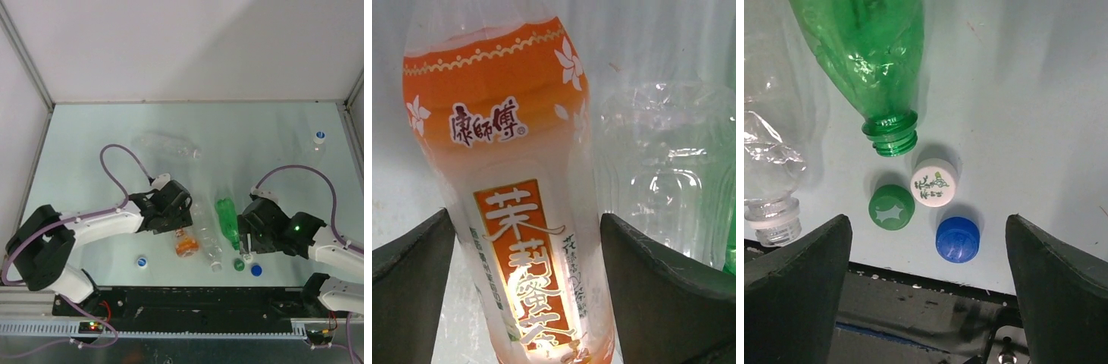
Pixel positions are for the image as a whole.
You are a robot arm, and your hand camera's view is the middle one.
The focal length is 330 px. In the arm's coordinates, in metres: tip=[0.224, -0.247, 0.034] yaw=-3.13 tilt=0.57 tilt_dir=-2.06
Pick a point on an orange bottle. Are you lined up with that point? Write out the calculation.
Orange bottle: at (511, 151)
Spot straight below the gripper: (526, 221)
Gap right in the image ≈ -0.013 m
Gap up in the image ≈ 0.043 m
Image right, in the arm's axes = (cos(yaw), sin(yaw)) = (cos(-3.13), sin(-3.13)) = (-1.000, -0.012)
Image up, in the arm's axes = (-sin(yaw), cos(yaw)) = (0.012, -1.000)
Move = gap right × image right + gap up × image up = -0.013 × (-1.000, -0.012) + 0.043 × (0.012, -1.000) = (0.014, -0.043) m
New position = tip + move = (0.224, -0.247) + (0.014, -0.043) = (0.238, -0.290) m
Distance to move = √(0.014² + (-0.043)²) = 0.045 m
Lined up (within 0.02 m)? 0.045 ≥ 0.02, so no
